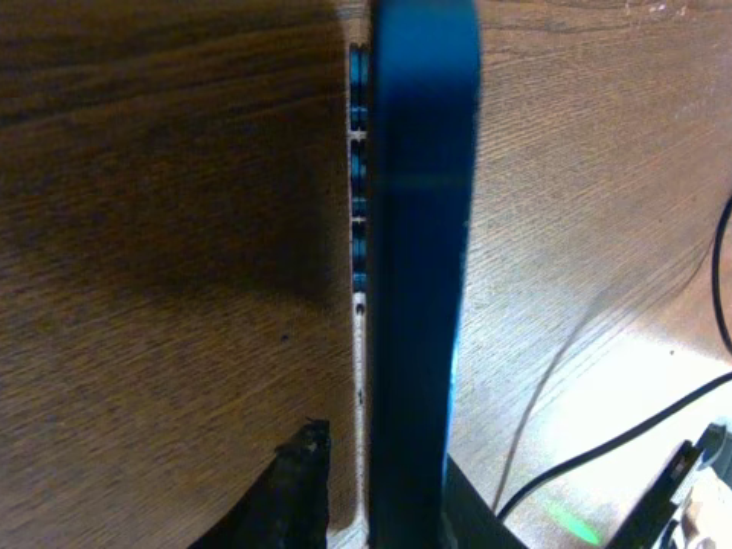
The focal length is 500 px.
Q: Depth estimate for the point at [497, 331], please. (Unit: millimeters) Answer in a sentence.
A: The z-distance from the camera to the point at [497, 331] is 188 mm.
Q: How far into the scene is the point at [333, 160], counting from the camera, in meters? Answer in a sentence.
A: Along the camera's viewing axis, the point at [333, 160] is 0.11 m out.
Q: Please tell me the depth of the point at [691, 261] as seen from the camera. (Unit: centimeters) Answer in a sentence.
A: From the viewpoint of this photo, the point at [691, 261] is 33 cm away.
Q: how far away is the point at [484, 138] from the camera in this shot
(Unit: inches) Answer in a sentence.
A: The point at [484, 138] is at a depth of 6 in.
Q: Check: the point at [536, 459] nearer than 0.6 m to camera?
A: Yep.
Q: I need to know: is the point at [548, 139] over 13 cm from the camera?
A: Yep.
